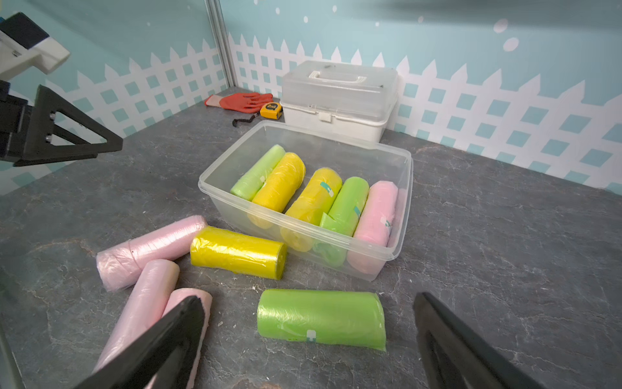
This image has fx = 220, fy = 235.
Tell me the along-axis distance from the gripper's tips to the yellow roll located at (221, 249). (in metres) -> 0.172
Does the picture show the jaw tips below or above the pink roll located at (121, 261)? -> below
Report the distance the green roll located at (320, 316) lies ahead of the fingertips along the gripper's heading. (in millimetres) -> 96
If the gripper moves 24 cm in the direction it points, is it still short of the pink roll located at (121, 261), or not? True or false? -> false
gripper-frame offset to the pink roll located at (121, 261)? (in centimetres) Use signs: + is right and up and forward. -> -25.2, -12.6, 15.8
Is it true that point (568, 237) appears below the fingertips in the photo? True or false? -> false
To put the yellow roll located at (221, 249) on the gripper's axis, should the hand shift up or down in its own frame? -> down
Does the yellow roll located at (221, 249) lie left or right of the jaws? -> left
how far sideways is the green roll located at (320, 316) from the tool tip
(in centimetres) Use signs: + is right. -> 1.5
